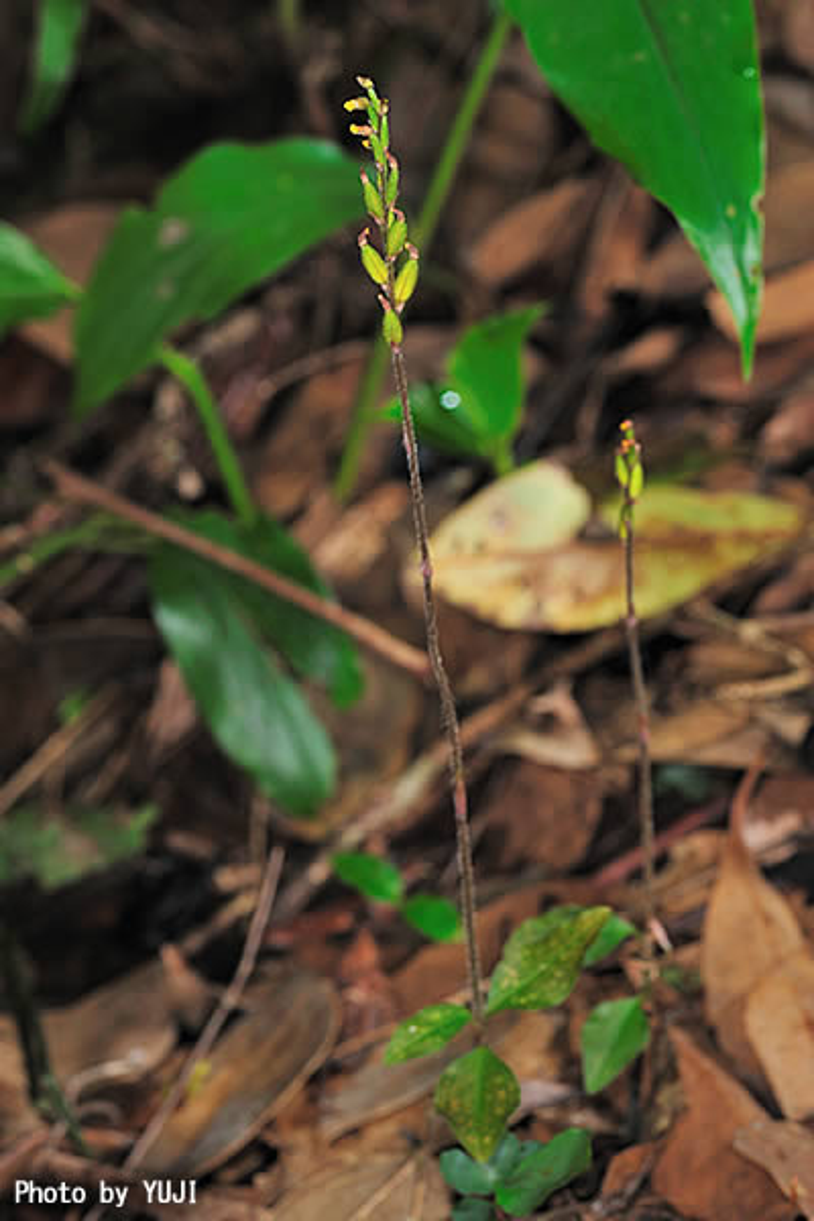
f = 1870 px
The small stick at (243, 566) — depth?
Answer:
41 cm
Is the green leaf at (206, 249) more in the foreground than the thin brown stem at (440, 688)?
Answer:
No
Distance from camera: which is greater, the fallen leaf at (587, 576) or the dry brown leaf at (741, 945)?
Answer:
The fallen leaf
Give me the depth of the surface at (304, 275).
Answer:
50 cm
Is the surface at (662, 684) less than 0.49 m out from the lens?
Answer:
Yes
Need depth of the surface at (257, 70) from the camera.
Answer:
54 cm
